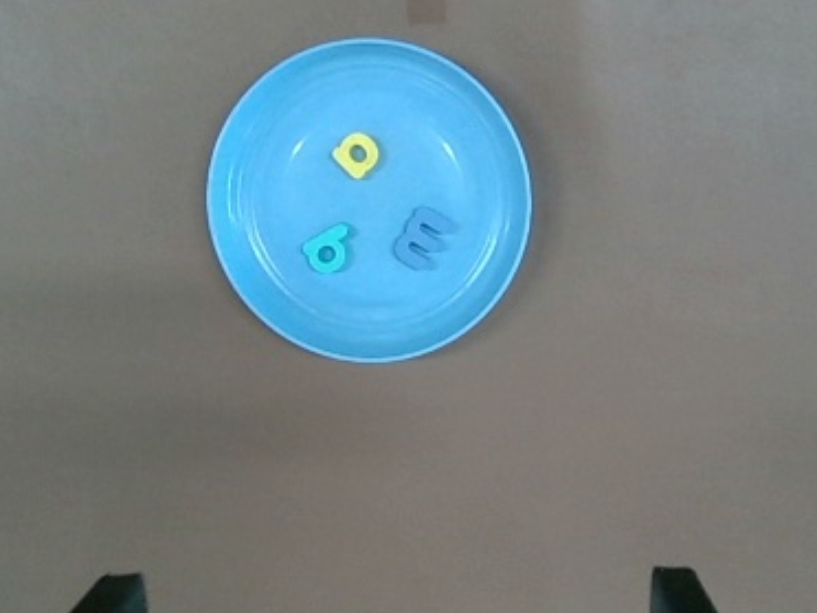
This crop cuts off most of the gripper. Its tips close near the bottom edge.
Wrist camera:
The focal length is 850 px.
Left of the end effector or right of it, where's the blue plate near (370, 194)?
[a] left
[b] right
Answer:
[a]
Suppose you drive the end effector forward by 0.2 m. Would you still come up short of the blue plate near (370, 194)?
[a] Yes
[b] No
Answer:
[a]
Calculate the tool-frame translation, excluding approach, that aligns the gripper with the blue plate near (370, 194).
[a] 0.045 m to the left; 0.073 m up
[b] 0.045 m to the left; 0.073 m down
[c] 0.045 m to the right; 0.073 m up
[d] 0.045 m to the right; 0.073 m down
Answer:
[a]
